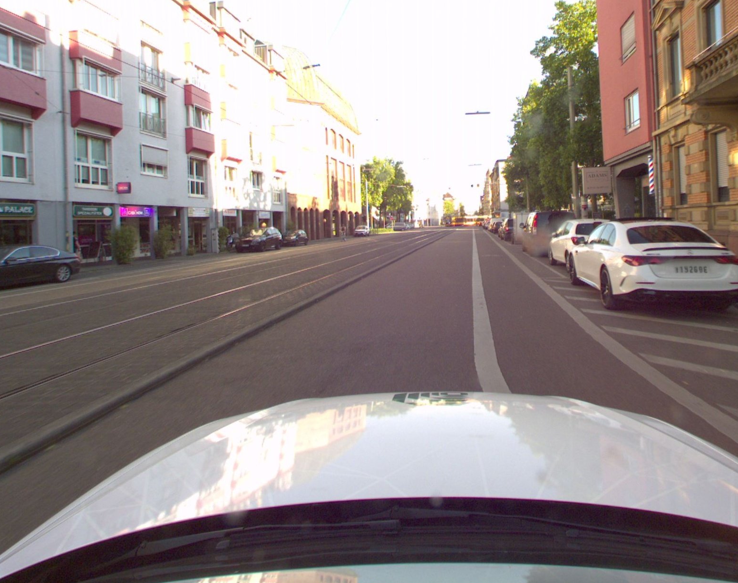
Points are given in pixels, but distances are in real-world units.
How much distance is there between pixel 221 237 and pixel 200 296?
23.9 m

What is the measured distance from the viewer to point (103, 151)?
2394 cm

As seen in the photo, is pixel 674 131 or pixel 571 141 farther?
pixel 571 141

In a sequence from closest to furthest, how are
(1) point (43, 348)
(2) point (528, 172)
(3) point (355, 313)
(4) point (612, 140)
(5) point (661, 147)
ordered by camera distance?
(1) point (43, 348), (3) point (355, 313), (5) point (661, 147), (4) point (612, 140), (2) point (528, 172)

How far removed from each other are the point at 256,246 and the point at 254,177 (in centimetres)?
880

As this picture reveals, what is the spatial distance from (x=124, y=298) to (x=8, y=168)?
43.8ft

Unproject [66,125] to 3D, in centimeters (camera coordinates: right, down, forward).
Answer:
(-1340, -745, 2151)

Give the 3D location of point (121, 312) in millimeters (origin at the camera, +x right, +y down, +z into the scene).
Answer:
(-4442, 296, 9212)

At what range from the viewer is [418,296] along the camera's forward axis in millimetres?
9402

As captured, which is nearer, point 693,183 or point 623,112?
point 693,183

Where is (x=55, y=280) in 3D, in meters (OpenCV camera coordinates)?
(-11.33, -0.58, 18.58)

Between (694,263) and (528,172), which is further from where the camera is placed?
(528,172)

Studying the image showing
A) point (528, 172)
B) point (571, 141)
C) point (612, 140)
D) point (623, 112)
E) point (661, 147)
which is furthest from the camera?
point (528, 172)

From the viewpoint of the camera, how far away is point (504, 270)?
1330cm

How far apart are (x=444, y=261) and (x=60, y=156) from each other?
17.5 m

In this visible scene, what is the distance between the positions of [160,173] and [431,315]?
25.4 metres

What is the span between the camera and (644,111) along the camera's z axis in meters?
15.5

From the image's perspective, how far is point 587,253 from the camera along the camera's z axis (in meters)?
8.60

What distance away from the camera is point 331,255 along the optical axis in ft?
73.0

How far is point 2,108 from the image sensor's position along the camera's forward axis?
61.7 feet

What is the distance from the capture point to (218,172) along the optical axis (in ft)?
110

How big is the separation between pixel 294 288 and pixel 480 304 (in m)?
4.77

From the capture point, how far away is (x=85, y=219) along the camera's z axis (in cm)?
2314
